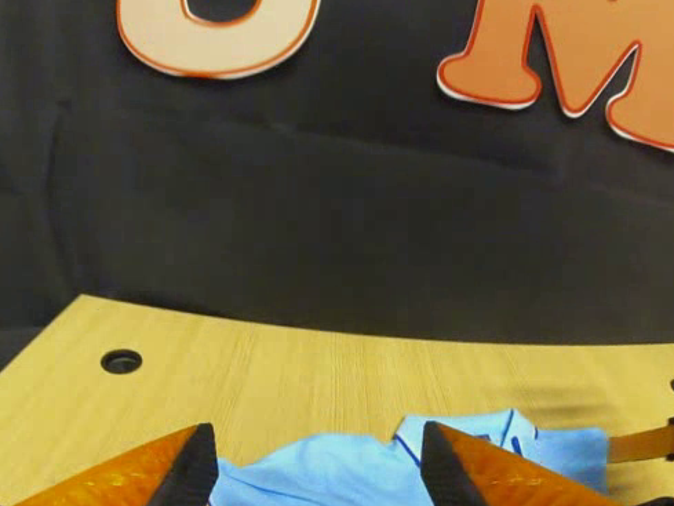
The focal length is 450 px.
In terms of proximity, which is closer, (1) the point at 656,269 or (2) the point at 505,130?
(2) the point at 505,130

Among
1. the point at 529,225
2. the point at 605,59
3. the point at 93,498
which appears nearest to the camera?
the point at 93,498

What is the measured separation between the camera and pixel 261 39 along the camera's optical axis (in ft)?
1.455

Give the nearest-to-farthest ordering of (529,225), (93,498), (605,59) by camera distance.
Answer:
(93,498) → (605,59) → (529,225)

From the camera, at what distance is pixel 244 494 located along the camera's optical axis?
0.344 meters

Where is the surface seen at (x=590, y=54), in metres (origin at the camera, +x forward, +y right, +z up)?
(0.389, 0.289, 0.249)

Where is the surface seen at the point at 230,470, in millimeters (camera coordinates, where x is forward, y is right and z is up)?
(368, -99, -239)

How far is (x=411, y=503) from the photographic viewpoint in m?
0.349

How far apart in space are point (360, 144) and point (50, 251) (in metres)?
0.526

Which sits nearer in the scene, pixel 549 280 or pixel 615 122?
pixel 615 122

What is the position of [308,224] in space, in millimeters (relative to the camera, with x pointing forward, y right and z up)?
(561, -37, 42)

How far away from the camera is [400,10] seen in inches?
16.12

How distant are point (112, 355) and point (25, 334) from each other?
0.977 feet

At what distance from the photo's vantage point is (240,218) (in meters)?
0.568

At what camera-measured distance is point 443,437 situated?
0.134 metres

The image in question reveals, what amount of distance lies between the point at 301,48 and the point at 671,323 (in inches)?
29.67

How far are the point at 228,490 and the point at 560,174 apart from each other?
0.529m

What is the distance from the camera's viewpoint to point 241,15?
434 millimetres

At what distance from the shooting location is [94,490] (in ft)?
0.299

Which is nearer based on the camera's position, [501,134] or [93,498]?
[93,498]

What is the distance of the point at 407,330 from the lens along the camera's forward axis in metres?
0.641

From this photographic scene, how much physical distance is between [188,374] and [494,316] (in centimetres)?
43.2

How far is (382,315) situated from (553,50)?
1.500 feet
